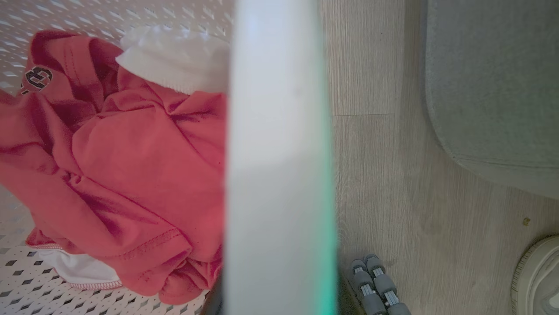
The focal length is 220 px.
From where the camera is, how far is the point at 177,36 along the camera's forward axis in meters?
0.130

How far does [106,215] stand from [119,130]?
0.057m

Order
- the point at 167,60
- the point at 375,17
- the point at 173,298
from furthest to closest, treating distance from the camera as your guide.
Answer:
1. the point at 375,17
2. the point at 173,298
3. the point at 167,60

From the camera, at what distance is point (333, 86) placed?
33.9cm

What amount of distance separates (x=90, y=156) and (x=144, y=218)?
51 millimetres

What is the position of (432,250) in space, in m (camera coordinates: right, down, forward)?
(0.250, 0.156, 0.343)

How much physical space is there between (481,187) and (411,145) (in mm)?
125

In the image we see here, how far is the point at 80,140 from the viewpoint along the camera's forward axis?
0.450 ft

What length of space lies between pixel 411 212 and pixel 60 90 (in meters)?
0.441

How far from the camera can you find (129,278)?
0.139 meters

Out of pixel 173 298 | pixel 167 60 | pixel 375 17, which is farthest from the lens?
pixel 375 17

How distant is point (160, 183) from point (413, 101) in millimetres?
355

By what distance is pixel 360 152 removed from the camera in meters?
0.343

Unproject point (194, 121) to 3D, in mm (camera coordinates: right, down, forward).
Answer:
(-56, -23, 143)

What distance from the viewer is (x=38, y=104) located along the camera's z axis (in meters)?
0.142

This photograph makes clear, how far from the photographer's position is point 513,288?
13.23 inches

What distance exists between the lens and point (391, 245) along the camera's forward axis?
346 millimetres

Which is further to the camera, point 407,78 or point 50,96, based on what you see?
point 407,78

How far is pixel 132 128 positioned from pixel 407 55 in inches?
14.52

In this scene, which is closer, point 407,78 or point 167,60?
point 167,60

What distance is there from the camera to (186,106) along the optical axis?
0.139 meters

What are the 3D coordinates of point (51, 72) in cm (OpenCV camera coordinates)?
(-16.6, -6.0, 14.9)

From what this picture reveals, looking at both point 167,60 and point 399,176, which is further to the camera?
point 399,176
